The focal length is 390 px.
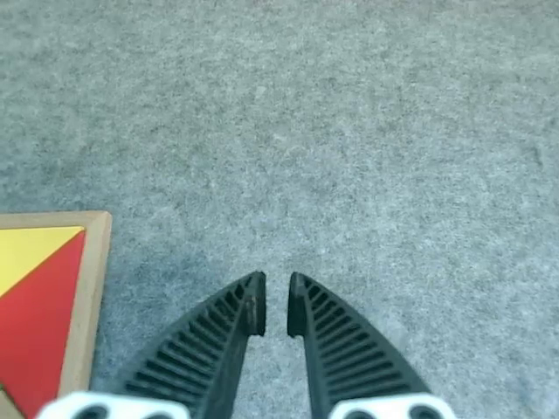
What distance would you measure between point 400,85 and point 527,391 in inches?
7.39

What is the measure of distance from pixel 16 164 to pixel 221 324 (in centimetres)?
19.9

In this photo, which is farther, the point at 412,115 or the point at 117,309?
the point at 412,115

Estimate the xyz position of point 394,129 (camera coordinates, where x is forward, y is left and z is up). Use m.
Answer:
(0.245, -0.065, 0.050)

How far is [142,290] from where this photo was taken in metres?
0.200

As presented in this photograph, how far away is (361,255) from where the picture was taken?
21.0 centimetres

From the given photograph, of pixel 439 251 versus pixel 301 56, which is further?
pixel 301 56

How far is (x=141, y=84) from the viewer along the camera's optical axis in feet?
0.849

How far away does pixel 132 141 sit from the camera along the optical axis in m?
0.239

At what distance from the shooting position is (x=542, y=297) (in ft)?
0.658

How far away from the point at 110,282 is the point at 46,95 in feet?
0.452

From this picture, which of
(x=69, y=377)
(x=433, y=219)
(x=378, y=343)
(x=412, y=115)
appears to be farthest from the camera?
(x=412, y=115)

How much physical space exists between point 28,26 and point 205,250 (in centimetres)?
22.1

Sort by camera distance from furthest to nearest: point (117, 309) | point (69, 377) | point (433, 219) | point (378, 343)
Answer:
point (433, 219) > point (117, 309) > point (69, 377) > point (378, 343)

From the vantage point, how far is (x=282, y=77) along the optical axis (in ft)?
0.862

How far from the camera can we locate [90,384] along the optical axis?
182 mm

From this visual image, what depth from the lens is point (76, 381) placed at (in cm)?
17.5

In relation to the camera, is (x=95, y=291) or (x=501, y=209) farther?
(x=501, y=209)

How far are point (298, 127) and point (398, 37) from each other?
106 mm

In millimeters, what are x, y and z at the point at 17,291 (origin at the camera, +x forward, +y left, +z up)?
(191, 132, -39)

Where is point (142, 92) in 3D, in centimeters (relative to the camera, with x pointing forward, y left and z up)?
(25.6, 9.5, 7.6)

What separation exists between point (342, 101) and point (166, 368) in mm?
208

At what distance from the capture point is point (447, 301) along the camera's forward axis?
200 mm
